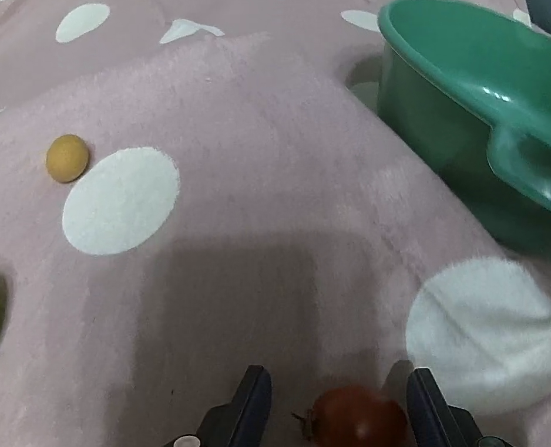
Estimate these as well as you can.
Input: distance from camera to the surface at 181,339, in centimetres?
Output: 13.0 centimetres
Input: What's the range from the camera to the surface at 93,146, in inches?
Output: 7.8 inches
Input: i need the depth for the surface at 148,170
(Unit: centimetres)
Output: 18.7 centimetres
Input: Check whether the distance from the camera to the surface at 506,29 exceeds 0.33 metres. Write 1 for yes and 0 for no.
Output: 0
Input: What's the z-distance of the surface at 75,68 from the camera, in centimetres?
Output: 27.1 centimetres
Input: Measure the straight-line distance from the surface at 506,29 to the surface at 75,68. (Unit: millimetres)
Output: 359 millimetres
